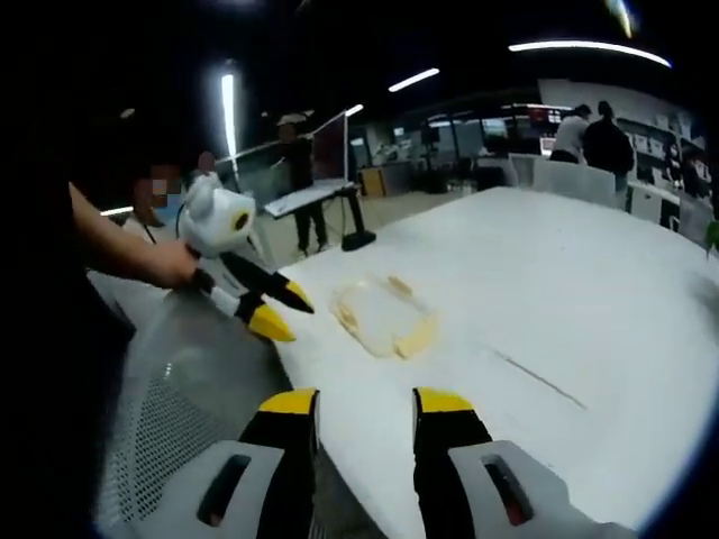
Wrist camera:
Camera-wise, the spot at pixel (474, 209) or the spot at pixel (249, 183), which is closer?

the spot at pixel (474, 209)

Farther one, the spot at pixel (381, 170) or the spot at pixel (339, 292)?

the spot at pixel (381, 170)

need distance the spot at pixel (381, 170) to the spot at pixel (474, 209)

approximately 4364 mm

the spot at pixel (355, 322) or the spot at pixel (443, 411) nearer to camera

the spot at pixel (443, 411)

